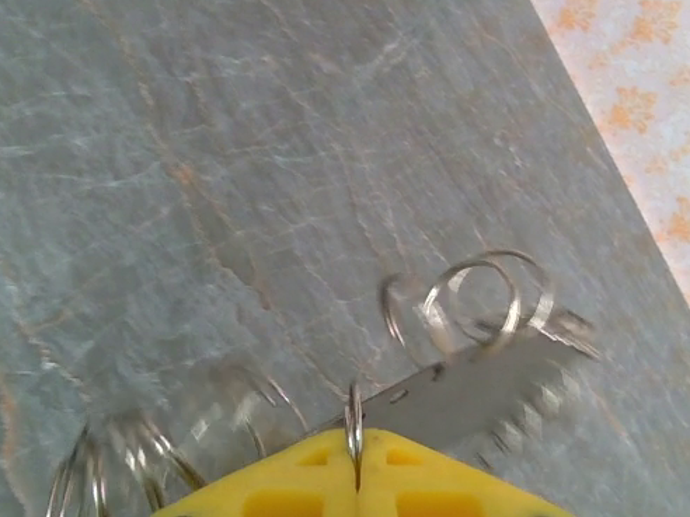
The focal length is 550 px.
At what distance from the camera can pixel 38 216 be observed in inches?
7.79

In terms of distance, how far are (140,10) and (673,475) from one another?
45.1 centimetres

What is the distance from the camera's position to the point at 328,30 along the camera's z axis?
0.363 m

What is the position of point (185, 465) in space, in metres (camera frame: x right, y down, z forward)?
(-0.053, 0.069, 0.185)

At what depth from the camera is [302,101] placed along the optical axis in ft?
1.030

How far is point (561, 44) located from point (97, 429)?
667mm

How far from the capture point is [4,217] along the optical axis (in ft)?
0.626

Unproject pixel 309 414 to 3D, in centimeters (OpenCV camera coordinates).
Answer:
(-1.5, 6.5, 22.9)

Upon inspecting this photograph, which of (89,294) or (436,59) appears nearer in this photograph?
(89,294)

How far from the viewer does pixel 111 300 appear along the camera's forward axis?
201 mm

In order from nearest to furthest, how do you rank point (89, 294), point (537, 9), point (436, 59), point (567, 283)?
point (89, 294) → point (567, 283) → point (436, 59) → point (537, 9)

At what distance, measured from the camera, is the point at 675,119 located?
1.853ft

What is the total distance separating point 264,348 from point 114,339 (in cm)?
6.0

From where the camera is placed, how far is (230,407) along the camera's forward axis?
21.0 cm

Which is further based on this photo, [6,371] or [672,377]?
[672,377]

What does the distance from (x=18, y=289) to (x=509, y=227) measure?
0.312m

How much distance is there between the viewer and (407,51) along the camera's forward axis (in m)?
0.416
